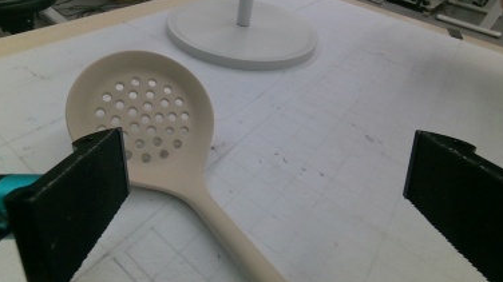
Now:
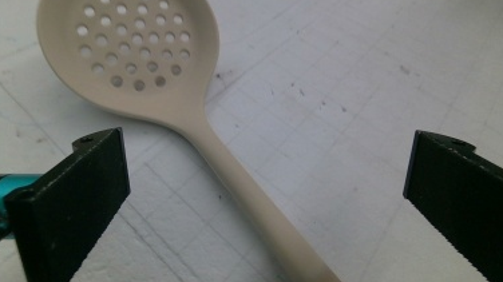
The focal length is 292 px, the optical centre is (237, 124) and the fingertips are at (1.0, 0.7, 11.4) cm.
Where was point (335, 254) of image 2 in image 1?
out of view
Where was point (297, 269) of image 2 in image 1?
out of view
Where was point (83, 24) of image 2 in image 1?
[101, 108]
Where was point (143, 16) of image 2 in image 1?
[151, 100]
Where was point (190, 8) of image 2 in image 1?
[189, 92]
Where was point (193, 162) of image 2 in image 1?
[194, 225]
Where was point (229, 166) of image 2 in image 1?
[226, 227]
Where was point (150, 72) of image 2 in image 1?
[155, 147]
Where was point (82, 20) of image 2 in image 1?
[100, 105]
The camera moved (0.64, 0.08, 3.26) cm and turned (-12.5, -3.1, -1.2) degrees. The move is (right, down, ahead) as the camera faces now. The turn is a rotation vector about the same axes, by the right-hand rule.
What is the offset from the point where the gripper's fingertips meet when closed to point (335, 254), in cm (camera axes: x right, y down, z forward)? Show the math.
In image 1: out of view, so can't triangulate
Depth ≈ 14.2 cm
Right of the camera ≈ 4.9 cm
Down from the camera ≈ 6.4 cm
From the fingertips = (right, down, depth) - fingertips = (4.9, 6.4, 14.2) - (1.0, 0.7, 11.4) = (3.9, 5.7, 2.8) cm
Is that point where the fingertips would close? no
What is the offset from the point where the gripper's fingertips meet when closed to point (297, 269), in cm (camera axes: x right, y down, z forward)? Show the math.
In image 1: out of view, so can't triangulate
Depth ≈ 13.4 cm
Right of the camera = (x - centre x) * depth / focal length = (297 - 237) * 13.4 / 292 = 2.8 cm
Down from the camera = (y - centre y) * depth / focal length = (269 - 124) * 13.4 / 292 = 6.7 cm
From the fingertips = (right, down, depth) - fingertips = (2.8, 6.7, 13.4) - (1.0, 0.7, 11.4) = (1.8, 6.0, 2.0) cm
Is that point where the fingertips would close? no
